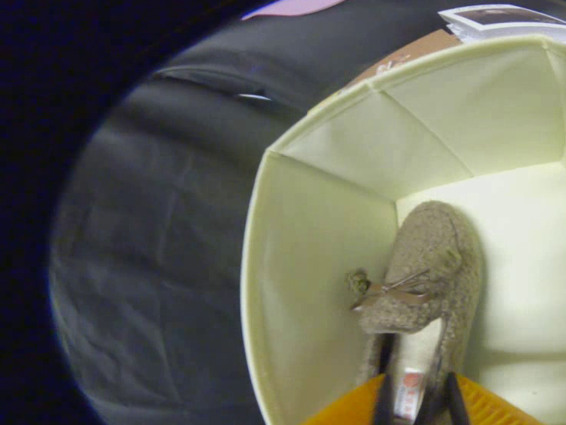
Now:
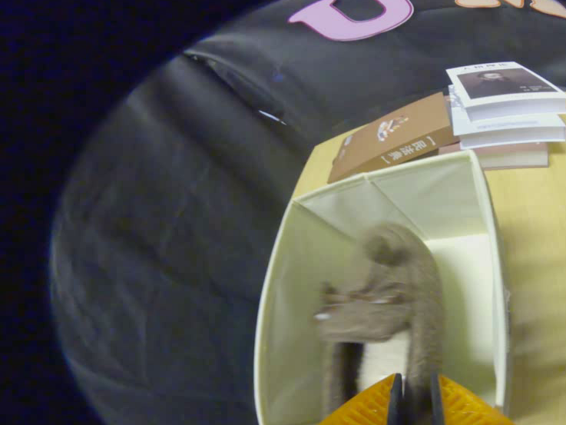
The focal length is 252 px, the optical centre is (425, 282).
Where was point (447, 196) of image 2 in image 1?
[505, 104]
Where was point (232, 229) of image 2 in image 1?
[232, 214]
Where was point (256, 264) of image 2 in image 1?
hidden
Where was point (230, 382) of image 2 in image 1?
hidden
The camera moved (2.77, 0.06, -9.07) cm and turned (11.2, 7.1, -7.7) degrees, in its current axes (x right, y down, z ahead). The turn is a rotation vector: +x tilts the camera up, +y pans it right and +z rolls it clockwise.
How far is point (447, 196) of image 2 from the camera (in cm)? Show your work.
Same point in image 1: (505, 104)
Lens distortion: too large to triangulate
Depth ~ 23.0 cm
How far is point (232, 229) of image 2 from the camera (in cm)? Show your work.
Same point in image 1: (232, 214)
Lens distortion: too large to triangulate
Depth ~ 50.8 cm
